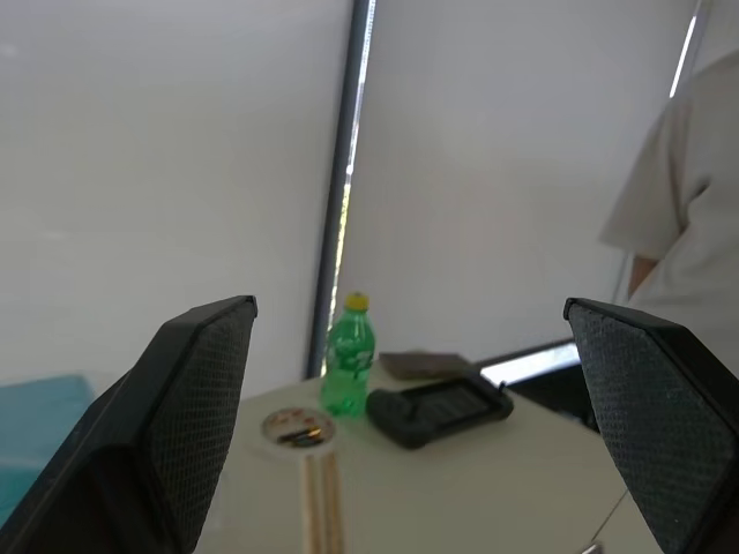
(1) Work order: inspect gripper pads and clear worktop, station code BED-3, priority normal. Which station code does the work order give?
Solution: The work order gives the station code BED-3.
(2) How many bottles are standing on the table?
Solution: There is one bottle on the table.
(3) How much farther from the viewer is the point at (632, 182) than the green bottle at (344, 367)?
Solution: Roughly 24.8 cm.
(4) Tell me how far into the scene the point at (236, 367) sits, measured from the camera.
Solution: Roughly 9.1 cm.
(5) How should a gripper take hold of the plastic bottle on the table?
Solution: Grip it gently around the middle and keep it upright, so the thin plastic isn't crushed.
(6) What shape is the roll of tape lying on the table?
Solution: A round ring
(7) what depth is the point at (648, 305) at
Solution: Roughly 82.8 cm.
